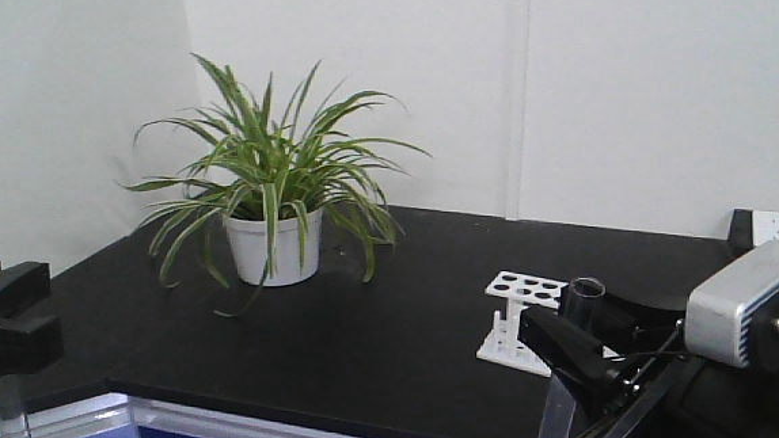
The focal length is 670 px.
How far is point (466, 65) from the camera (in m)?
1.30
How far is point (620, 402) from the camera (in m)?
0.30
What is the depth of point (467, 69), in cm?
130.6
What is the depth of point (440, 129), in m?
1.37
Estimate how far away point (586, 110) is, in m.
1.28
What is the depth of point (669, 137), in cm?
127.2
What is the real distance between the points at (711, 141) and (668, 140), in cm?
7.9
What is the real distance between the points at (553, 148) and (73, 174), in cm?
90.5
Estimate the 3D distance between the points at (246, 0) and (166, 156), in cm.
39.0
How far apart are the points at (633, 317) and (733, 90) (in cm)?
103.6
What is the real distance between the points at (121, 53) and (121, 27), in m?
0.05
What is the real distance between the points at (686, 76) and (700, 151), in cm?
14.6
